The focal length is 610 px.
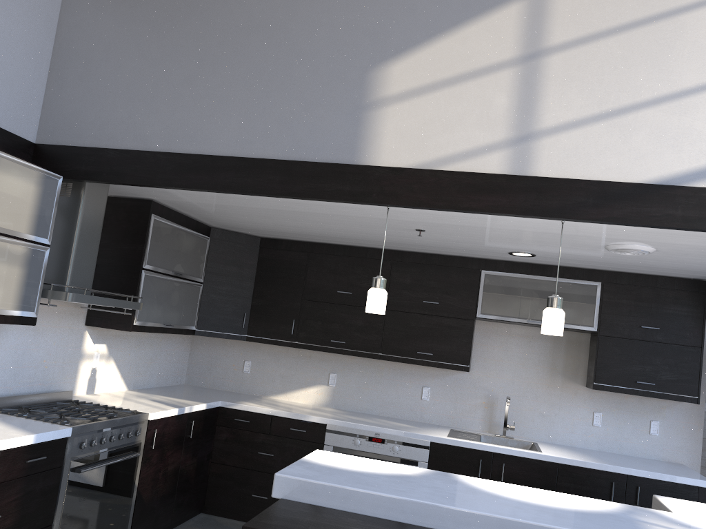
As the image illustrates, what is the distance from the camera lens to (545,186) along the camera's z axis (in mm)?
2874

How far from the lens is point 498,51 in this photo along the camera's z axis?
303 centimetres

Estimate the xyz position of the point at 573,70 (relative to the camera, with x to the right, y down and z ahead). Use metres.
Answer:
(1.06, -0.98, 2.94)

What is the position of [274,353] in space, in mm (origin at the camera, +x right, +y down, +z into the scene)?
(-706, 714, 5514)

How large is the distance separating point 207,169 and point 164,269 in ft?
4.60

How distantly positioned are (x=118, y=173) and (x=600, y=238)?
2768 millimetres

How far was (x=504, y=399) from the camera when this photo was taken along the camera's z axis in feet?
16.5

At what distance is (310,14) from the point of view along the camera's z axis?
328 cm

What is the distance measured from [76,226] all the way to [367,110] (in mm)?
1829

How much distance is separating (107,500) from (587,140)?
3220mm

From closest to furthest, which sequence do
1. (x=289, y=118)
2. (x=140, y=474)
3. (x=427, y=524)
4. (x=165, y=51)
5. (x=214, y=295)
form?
1. (x=427, y=524)
2. (x=289, y=118)
3. (x=165, y=51)
4. (x=140, y=474)
5. (x=214, y=295)

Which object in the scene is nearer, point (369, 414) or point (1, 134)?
point (1, 134)

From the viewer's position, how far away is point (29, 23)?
135 inches

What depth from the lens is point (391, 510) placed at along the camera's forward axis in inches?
90.8

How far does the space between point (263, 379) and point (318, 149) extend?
2895mm

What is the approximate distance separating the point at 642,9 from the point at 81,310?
3757 mm

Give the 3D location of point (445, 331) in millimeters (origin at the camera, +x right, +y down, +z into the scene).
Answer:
(735, 462, 4884)

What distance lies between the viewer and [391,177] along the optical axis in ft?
9.98

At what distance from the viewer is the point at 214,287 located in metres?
5.09

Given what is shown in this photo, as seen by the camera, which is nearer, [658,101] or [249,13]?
[658,101]

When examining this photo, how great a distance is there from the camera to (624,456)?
186 inches

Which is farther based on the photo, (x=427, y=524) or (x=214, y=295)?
(x=214, y=295)

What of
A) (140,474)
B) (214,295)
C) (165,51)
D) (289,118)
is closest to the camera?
(289,118)
